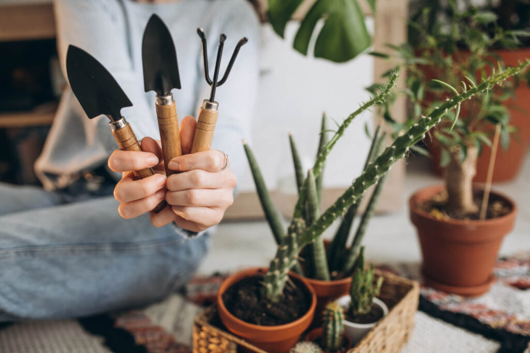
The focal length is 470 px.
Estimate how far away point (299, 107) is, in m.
1.321
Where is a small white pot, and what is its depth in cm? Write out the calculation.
Position in the image: (358, 327)
Opposite edges: (347, 335), (375, 298)
Size in pixels = sqrt((375 - 347)^2 + (335 - 298)^2) = 46 px
True size: about 6.9 cm
Depth = focal length * true size / size in pixels = 470 * 6.9 / 46 = 70.5 cm
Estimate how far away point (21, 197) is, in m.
1.030
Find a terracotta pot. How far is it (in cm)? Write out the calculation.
Position in the image: (459, 246)
Opposite edges: (411, 197), (492, 281)
Size in pixels = sqrt((492 - 411)^2 + (281 - 197)^2) = 117 px
True size: about 22.5 cm
Depth = focal length * true size / size in pixels = 470 * 22.5 / 117 = 90.4 cm
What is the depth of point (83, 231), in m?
0.824
